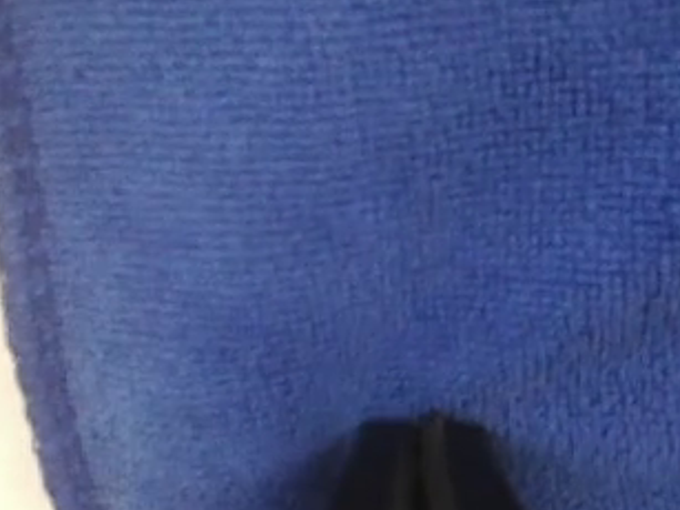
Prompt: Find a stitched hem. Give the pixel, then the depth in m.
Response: (12, 287), 0.117 meters

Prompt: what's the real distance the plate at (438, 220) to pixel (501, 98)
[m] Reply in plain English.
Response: This image doesn't seem to have a plate in it.

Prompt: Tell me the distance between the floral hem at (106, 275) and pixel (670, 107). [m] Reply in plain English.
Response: I can't tell, because I don't see any floral hem.

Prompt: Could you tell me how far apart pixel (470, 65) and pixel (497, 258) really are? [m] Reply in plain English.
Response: It's about 0.020 meters.

